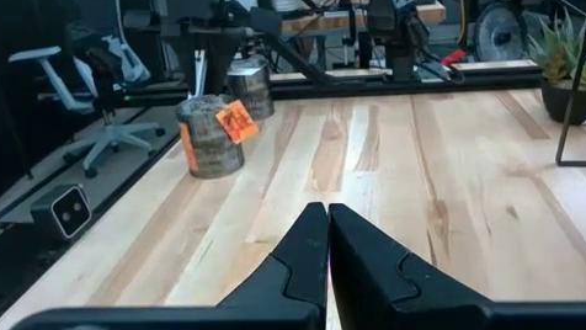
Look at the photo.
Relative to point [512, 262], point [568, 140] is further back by 16.7 centimetres.
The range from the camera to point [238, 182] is 50.7 centimetres.
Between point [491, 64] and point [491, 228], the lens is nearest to point [491, 228].
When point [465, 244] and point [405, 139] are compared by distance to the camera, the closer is point [465, 244].
